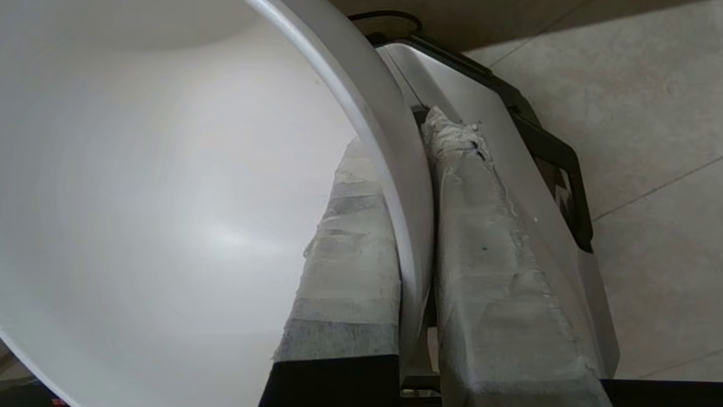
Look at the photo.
Relative to the camera, the point at (414, 16) sits at a depth of 96 cm.
The point at (674, 273) lies at roughly 101 cm from the camera.
Looking through the camera, the point at (687, 117) is about 89 cm away.
Along the camera's viewing axis, the point at (611, 116) is 93 cm out.
The point at (708, 158) is at a depth of 91 cm.
The actual distance between the point at (616, 258) and the point at (708, 158) is close to 24 cm.
The point at (616, 258) lies at roughly 104 cm from the camera.
The distance from the point at (611, 116) to the point at (674, 273) is 32 cm.
